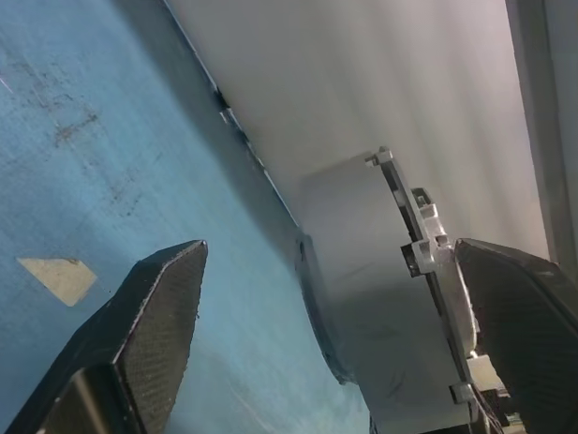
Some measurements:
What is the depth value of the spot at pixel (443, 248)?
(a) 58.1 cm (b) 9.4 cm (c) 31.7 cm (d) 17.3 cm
(b)
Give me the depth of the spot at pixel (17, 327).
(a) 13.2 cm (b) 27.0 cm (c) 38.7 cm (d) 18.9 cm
(a)
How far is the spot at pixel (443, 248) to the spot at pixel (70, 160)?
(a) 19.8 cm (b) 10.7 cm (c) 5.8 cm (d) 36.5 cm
(a)
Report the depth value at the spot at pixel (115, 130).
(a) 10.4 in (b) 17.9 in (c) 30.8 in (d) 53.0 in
(a)
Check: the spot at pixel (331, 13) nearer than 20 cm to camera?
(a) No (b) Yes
(a)
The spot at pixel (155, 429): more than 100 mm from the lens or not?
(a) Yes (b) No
(b)
